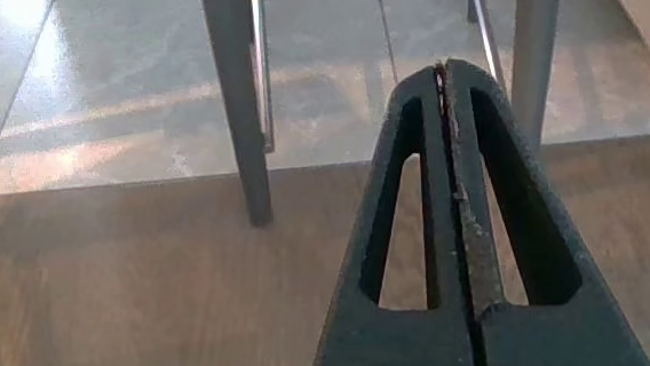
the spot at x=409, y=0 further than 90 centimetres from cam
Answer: yep
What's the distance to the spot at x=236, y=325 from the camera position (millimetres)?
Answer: Around 877 millimetres.
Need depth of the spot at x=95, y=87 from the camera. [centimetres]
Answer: 119.4 centimetres, roughly.
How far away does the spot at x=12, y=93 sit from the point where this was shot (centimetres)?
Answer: 120.0 centimetres.
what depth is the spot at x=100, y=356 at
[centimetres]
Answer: The depth is 86.7 centimetres.
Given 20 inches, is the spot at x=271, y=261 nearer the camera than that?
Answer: nope
